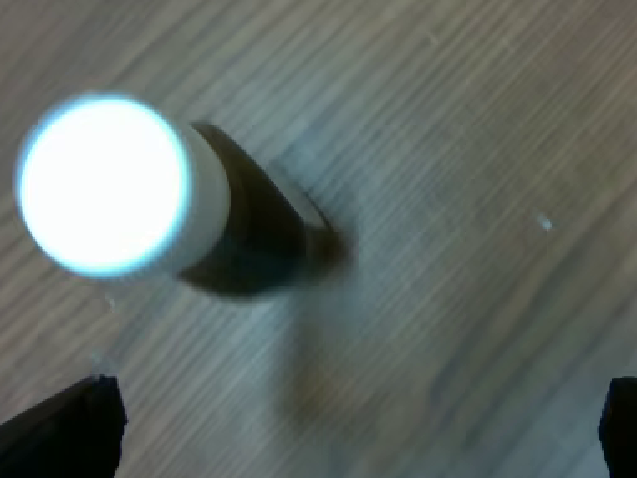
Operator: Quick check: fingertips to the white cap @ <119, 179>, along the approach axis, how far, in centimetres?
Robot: Looks like 0.8 cm.
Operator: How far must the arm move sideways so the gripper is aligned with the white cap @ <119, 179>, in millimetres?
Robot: 37 mm to the left to line up with the white cap @ <119, 179>.
